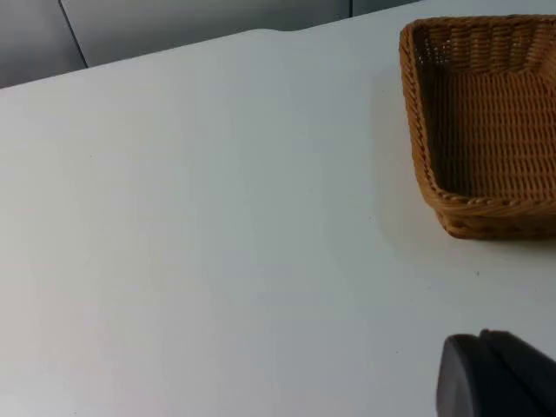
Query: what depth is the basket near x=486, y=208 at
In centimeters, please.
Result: 44.2 centimeters
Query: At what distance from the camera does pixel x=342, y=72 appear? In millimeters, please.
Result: 660 millimeters
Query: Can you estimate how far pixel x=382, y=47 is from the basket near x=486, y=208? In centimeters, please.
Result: 32.3 centimeters
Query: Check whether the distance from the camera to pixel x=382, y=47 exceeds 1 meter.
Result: No
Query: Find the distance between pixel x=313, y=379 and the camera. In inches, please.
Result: 16.2 inches
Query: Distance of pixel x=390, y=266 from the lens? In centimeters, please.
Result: 47.0 centimeters
